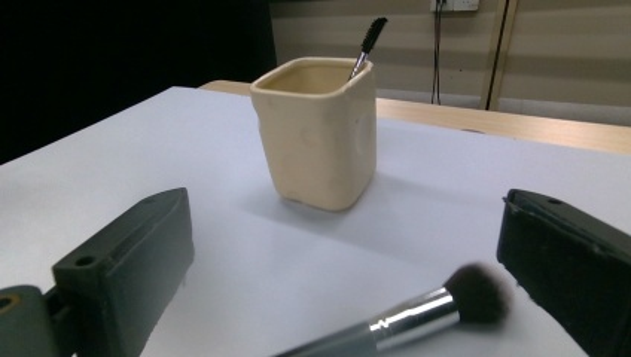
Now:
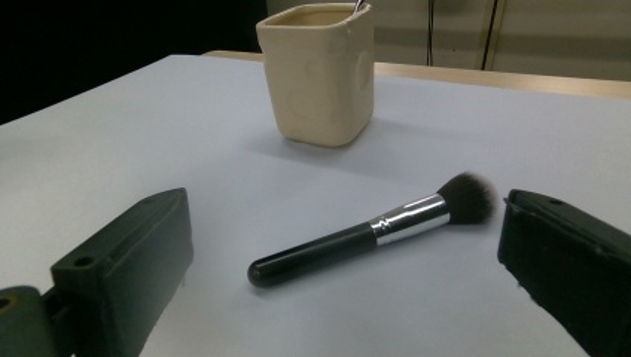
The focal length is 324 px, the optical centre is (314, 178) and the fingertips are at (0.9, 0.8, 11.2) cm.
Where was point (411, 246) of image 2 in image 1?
[415, 349]
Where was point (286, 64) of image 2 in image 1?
[281, 130]
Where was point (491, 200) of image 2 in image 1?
[505, 299]
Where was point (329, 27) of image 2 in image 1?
[326, 96]
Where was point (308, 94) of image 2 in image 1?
[305, 160]
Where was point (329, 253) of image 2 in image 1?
out of view
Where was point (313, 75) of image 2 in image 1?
[309, 142]
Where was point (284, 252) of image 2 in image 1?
out of view
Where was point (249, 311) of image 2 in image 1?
out of view
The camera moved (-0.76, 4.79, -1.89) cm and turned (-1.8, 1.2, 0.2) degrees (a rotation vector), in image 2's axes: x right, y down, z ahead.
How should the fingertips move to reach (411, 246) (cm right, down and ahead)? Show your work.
Match in image 1: (415, 349)
Lens distortion: small
Corrected for the turn = (415, 349) rotated by (1.8, -1.2, -0.2) degrees = (407, 335)
Disparity in y = 335 - 246 = 89 px
Pixels from centre = 335 - 178 = 157 px
Depth = (focal length * move down - pixels from centre * move ahead) / disparity = (324 * 4.79 - 157 * (-1.89)) / 89 = (1551.96 - (-296.73)) / 89 = 1848.69 / 89 = 20.8 cm
Right of the camera = (x - centre x) * depth / focal length = (411 - 314) * 20.8 / 324 = 6.2 cm
Down from the camera = (y - centre y) * depth / focal length = (246 - 178) * 20.8 / 324 = 4.4 cm
From the fingertips = (right, down, depth) - fingertips = (6.2, 4.4, 20.8) - (0.9, 0.8, 11.2) = (5.3, 3.6, 9.6) cm
Between the fingers? no
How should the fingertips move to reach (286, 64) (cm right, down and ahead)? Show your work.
Match in image 1: (281, 130)
Lens distortion: small
Corrected for the turn = (281, 130) rotated by (1.8, -1.2, -0.2) degrees = (274, 120)
Disparity in y = 120 - 64 = 56 px
Pixels from centre = 120 - 178 = -58 px
Depth = (focal length * move down - pixels from centre * move ahead) / disparity = (324 * 4.79 - (-58) * (-1.89)) / 56 = (1551.96 - 109.62) / 56 = 1442.34 / 56 = 25.8 cm
Right of the camera = (x - centre x) * depth / focal length = (286 - 314) * 25.8 / 324 = -2.2 cm
Down from the camera = (y - centre y) * depth / focal length = (64 - 178) * 25.8 / 324 = -9.1 cm
From the fingertips = (right, down, depth) - fingertips = (-2.2, -9.1, 25.8) - (0.9, 0.8, 11.2) = (-3.1, -9.9, 14.6) cm
Between the fingers? no
